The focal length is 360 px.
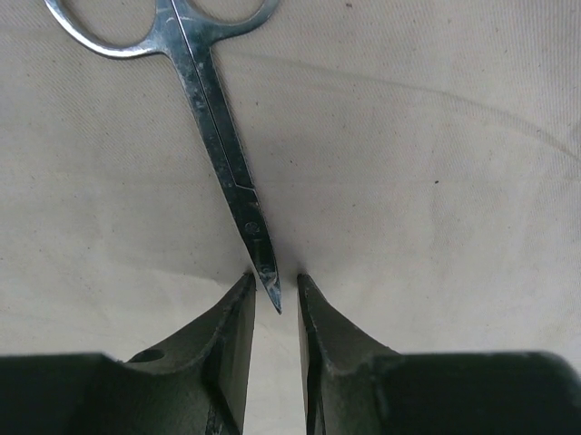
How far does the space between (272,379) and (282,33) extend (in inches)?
7.17

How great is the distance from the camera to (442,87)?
0.326ft

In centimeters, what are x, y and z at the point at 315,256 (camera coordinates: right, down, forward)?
(0.8, 1.4, 14.0)

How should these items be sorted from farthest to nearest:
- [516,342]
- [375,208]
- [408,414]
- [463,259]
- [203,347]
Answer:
[516,342] > [463,259] > [375,208] > [203,347] > [408,414]

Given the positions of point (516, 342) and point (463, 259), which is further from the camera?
point (516, 342)

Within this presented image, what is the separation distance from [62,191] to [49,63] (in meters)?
0.04

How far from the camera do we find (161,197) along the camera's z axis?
0.12m

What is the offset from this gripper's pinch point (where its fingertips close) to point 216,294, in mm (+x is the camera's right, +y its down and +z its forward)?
(-26, 7, 2)

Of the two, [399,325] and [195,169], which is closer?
[195,169]

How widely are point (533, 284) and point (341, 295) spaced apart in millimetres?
92

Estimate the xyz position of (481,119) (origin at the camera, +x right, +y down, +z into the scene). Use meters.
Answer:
(0.056, -0.031, 0.107)

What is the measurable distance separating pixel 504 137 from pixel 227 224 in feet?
0.32

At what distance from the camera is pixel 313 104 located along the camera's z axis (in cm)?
10.0

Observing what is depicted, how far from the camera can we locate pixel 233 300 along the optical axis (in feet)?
0.36

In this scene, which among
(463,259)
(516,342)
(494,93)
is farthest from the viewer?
(516,342)

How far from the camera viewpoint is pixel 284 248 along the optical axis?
0.447 feet

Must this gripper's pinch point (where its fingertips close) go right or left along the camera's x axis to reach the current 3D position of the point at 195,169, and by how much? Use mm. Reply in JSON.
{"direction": "left", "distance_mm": 23}

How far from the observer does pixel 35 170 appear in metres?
0.11

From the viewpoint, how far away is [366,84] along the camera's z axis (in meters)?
0.10

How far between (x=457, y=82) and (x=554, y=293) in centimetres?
13.2

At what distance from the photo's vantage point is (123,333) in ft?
0.54

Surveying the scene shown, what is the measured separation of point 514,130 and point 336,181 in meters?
0.06

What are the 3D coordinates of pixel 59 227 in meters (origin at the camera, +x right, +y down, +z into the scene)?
(-0.081, 0.002, 0.120)

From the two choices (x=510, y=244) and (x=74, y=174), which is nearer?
(x=74, y=174)

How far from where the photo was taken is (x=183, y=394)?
0.154 feet

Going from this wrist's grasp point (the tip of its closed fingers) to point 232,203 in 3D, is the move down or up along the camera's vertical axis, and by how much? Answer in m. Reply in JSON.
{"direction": "up", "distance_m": 0.030}

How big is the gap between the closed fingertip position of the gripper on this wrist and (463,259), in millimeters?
79
